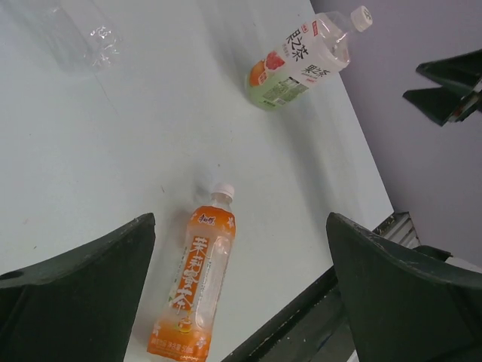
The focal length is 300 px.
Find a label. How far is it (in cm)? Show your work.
Location: (295, 65)
Opposite edges: (277, 47), (305, 91)
Span in pixels = √((305 - 277)² + (91 - 47)²) = 52 px
Physical span ≈ 8.5 cm
Depth = focal length × physical span / span in pixels = 300 × 8.5 / 52 = 49.0 cm
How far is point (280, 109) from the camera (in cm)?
60.0
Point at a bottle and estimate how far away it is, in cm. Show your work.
Location: (313, 52)
Opposite edges: (249, 96), (370, 14)
Span in pixels = √((370 - 249)² + (96 - 14)²) = 146 px
Physical span ≈ 22.6 cm
Depth = focal length × physical span / span in pixels = 300 × 22.6 / 146 = 46.4 cm
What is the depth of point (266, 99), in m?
0.538
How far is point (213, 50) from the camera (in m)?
0.523
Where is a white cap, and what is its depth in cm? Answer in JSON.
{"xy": [362, 19], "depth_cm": 40.3}
